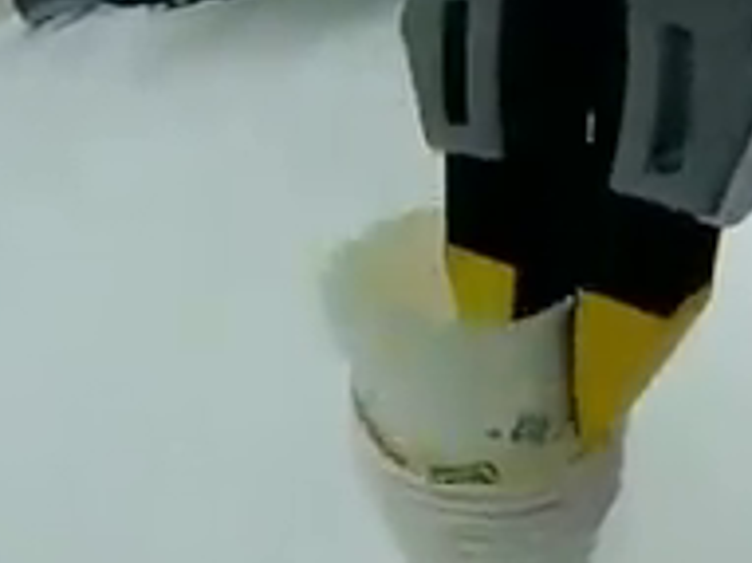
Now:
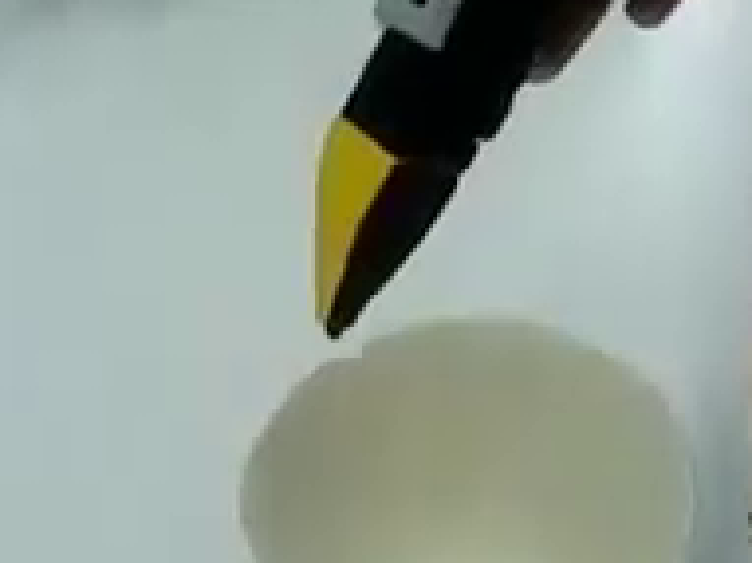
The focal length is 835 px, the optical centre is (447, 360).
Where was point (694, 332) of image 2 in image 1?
[718, 344]
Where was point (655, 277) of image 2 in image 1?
hidden
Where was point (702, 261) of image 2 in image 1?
[735, 291]
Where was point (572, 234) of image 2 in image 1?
hidden
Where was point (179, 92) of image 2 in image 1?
[318, 127]
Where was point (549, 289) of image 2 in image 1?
hidden
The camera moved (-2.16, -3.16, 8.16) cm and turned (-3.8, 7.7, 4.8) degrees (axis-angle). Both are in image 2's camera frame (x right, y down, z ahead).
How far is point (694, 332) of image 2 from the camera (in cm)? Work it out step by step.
In image 1: (718, 344)
Lens distortion: too large to triangulate
Depth by eye ≈ 31.8 cm
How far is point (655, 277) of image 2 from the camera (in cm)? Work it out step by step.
In image 1: hidden, so can't triangulate
Depth by eye ≈ 34.2 cm
